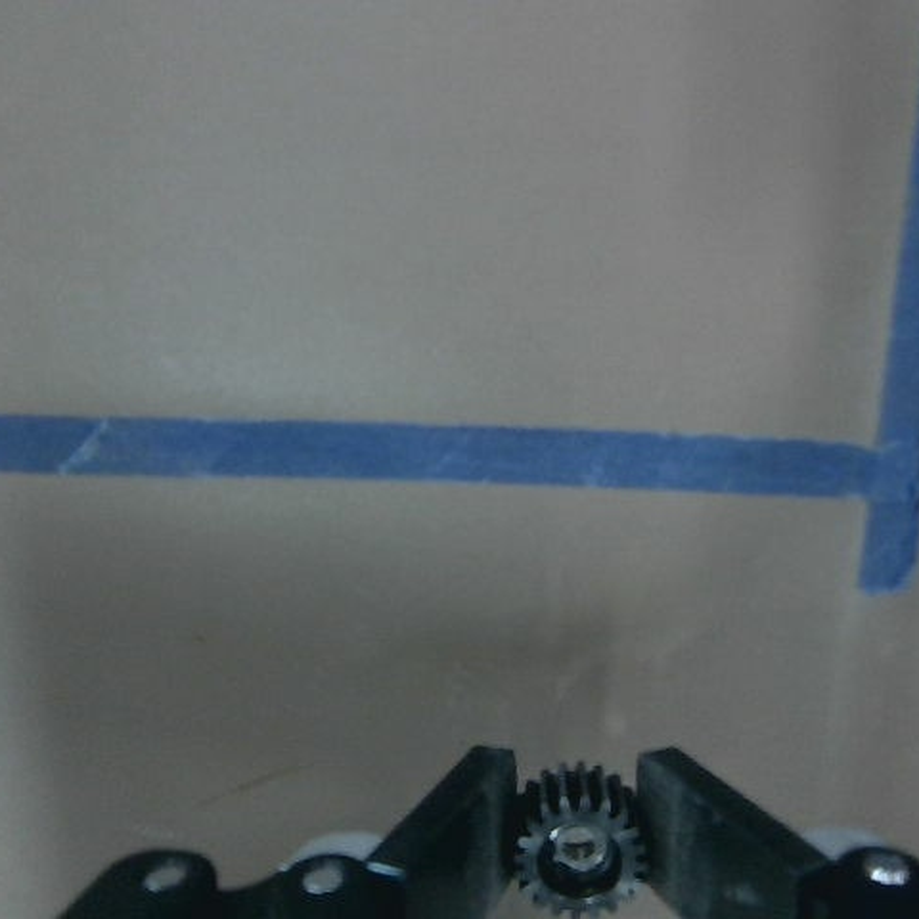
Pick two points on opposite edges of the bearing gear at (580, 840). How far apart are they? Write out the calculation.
Actual span: about 1.9 cm
Edge pixels: (518, 848), (637, 833)
Span in the image = sqrt((637 - 518)^2 + (848 - 833)^2) = 120 px
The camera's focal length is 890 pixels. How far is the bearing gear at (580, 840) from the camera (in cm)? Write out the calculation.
Distance = focal length * actual span / span in the image = 890 * 1.9 / 120 = 14.1 cm
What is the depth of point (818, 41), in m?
0.14
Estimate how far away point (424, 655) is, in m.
0.16
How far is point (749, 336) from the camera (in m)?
0.15
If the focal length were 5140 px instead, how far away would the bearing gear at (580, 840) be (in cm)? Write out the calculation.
Distance = focal length * actual span / span in the image = 5140 * 1.9 / 120 = 81.4 cm
